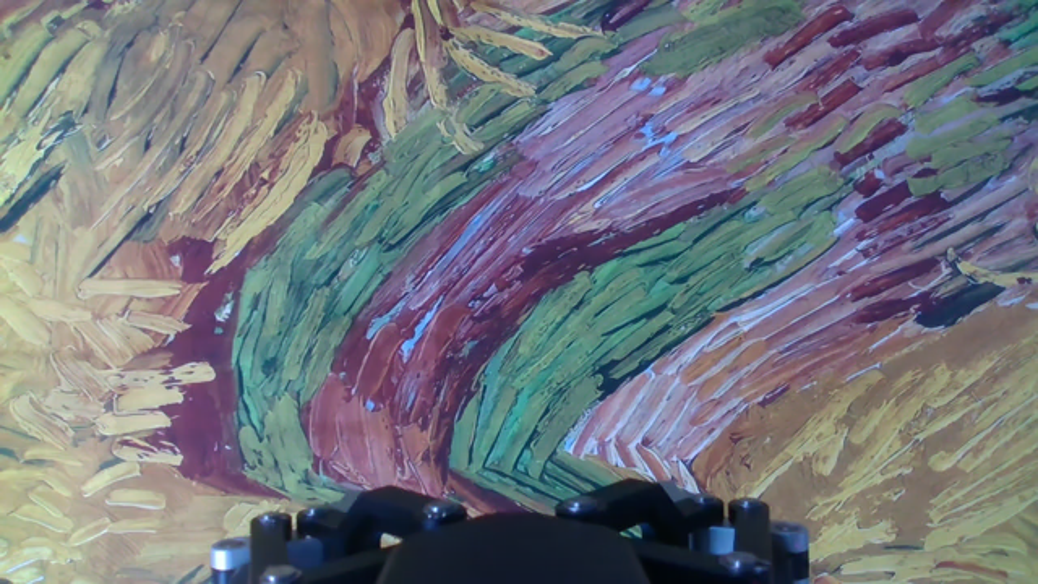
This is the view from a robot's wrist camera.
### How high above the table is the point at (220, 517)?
0.0 cm

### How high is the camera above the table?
41.8 cm

